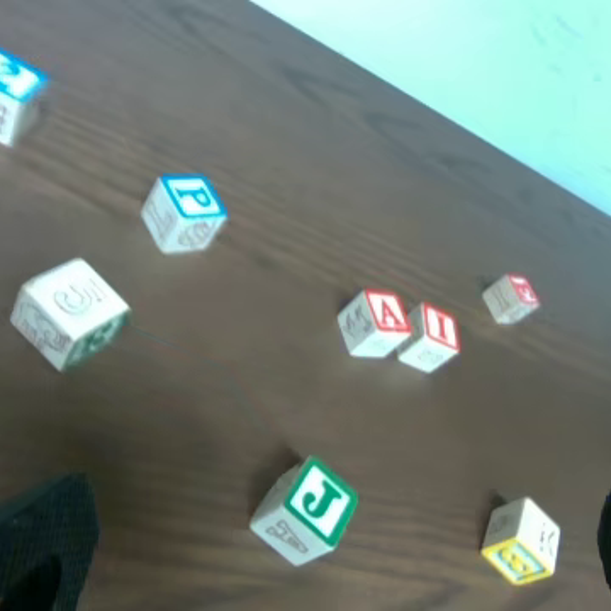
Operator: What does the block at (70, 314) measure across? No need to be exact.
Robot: approx. 4cm
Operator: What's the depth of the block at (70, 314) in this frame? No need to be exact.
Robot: approx. 22cm
